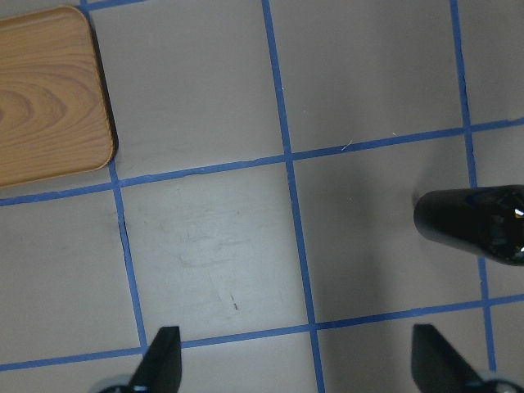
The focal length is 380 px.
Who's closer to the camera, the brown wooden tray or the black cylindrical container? The black cylindrical container is closest.
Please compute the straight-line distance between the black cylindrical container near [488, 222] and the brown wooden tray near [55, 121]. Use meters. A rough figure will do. My estimate is 0.53 meters.
